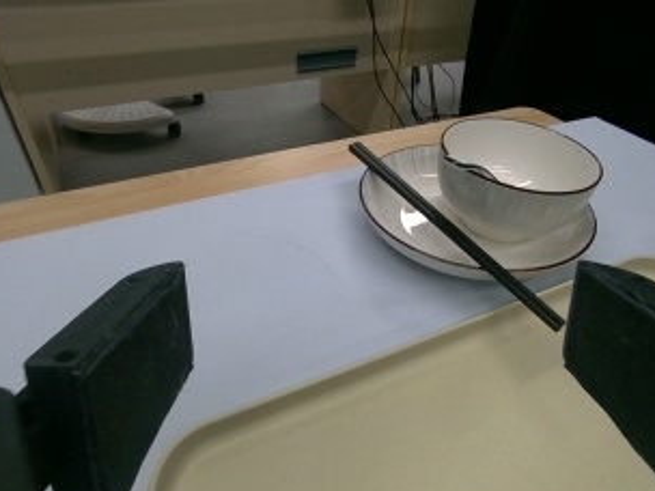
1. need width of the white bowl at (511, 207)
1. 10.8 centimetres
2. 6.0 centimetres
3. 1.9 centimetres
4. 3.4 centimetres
1
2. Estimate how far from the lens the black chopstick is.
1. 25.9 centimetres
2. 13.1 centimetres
1
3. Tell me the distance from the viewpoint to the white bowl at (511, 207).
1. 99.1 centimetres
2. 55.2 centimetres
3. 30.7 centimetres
3
